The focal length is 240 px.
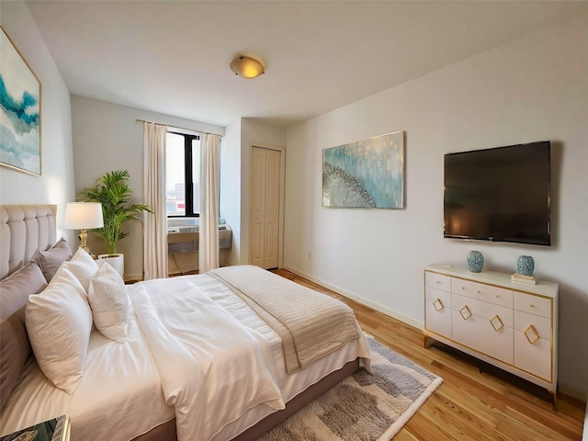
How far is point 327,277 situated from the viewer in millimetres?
3707

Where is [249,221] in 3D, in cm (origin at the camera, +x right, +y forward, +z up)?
(-77, 418, -2)

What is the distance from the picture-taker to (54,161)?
2.33 metres

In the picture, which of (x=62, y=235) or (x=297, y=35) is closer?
(x=297, y=35)

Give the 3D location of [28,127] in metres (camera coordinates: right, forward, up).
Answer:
(-1.78, 1.63, 0.63)

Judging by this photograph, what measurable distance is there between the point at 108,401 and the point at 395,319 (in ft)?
8.69

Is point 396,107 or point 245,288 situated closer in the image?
point 245,288

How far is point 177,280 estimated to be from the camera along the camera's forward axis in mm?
2223

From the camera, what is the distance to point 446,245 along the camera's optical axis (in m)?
2.37

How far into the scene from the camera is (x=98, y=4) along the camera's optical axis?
5.52 feet

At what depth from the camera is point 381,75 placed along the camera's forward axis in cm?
253

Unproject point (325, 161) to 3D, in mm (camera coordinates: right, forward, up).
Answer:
(469, 3600, 877)

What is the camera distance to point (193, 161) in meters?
4.41

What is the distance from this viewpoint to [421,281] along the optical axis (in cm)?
256

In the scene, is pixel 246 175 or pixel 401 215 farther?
pixel 246 175

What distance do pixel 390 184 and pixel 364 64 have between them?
4.10 feet

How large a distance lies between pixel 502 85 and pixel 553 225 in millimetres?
1191

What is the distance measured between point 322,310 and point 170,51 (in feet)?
8.40

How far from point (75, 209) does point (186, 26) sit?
203 centimetres

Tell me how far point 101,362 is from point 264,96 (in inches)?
119

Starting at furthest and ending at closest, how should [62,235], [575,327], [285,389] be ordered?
[62,235]
[575,327]
[285,389]

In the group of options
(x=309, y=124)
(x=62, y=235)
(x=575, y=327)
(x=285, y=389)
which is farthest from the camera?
(x=309, y=124)

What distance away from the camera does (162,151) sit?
379 cm
